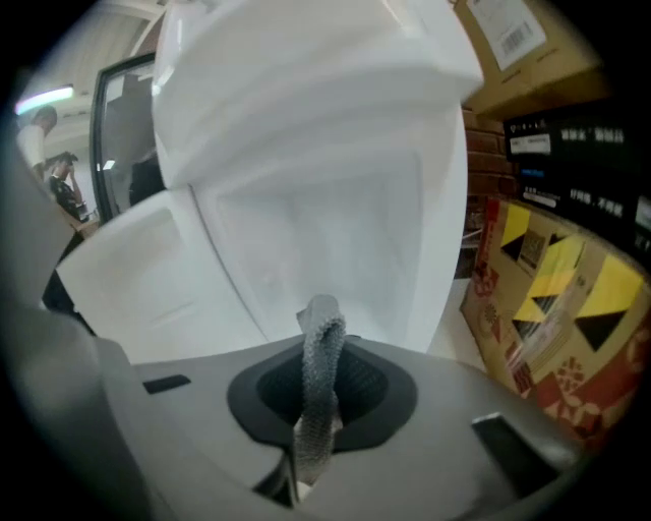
Measured in 3D, the distance from point <197, 208> to point <242, 209> is 0.06 m.
When point <197, 208> and point <295, 348> are compared by distance to the camera, the closer is point <295, 348>.
Of the two, point <242, 209> and point <204, 196>, the farther is point <242, 209>.
Along the camera's viewing axis, point <201, 375> is 0.04 m out.
From the camera's viewpoint, the farther of point <346, 359> and point <192, 221> is point <192, 221>.
